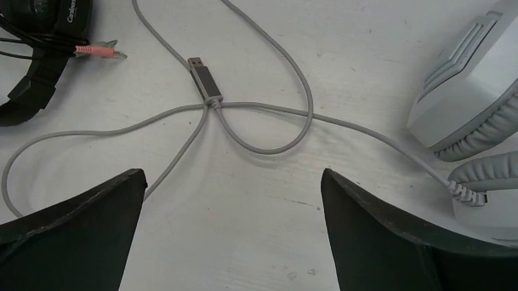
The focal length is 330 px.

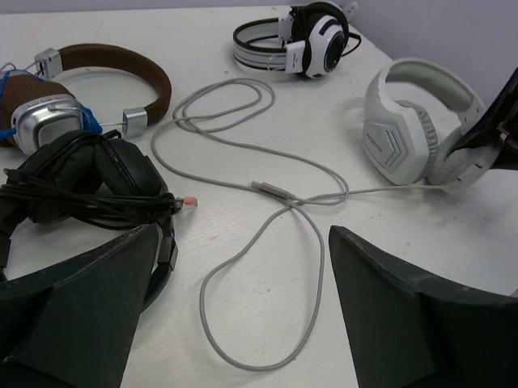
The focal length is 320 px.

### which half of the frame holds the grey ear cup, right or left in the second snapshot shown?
right

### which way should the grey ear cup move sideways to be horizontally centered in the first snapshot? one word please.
left

